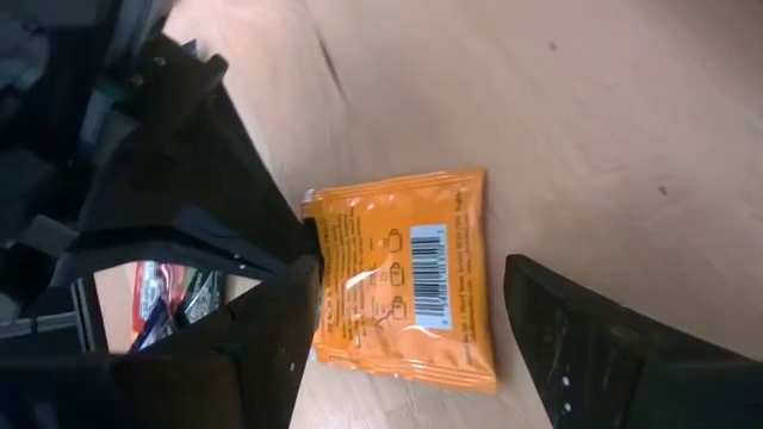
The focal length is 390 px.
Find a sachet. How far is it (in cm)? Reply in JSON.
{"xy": [405, 280], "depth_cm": 11.9}
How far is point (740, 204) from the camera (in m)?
0.078
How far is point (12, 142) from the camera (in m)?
0.090
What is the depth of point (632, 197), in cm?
8.8
